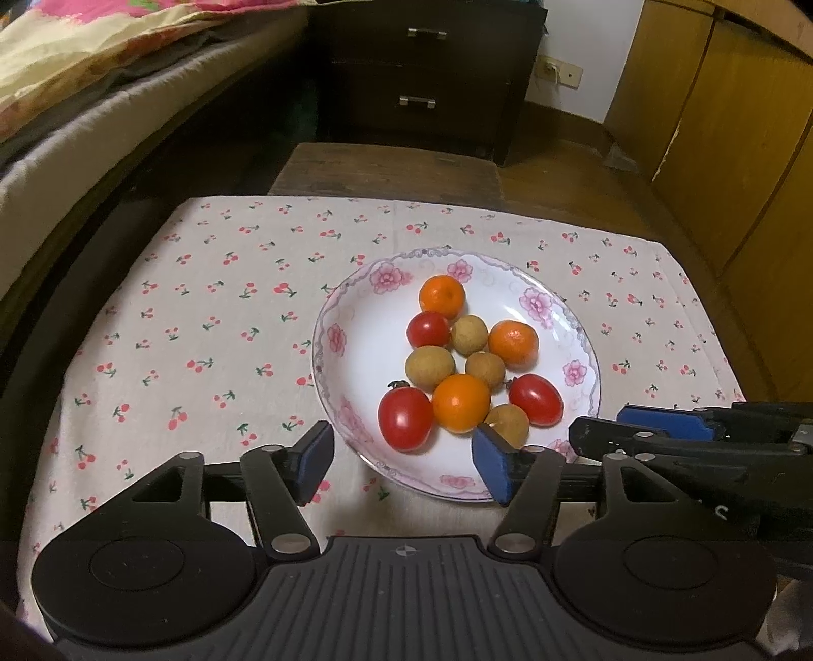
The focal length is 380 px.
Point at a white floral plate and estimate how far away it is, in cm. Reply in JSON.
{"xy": [362, 350], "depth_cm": 24.8}
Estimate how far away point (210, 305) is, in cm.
26.9
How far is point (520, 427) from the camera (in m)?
0.208
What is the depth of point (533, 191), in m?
0.946
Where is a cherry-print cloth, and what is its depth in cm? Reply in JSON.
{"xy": [196, 356], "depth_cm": 23.9}
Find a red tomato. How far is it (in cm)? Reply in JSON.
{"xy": [405, 409], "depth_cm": 20.3}
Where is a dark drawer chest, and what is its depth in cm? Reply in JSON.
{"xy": [427, 74], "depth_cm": 78.3}
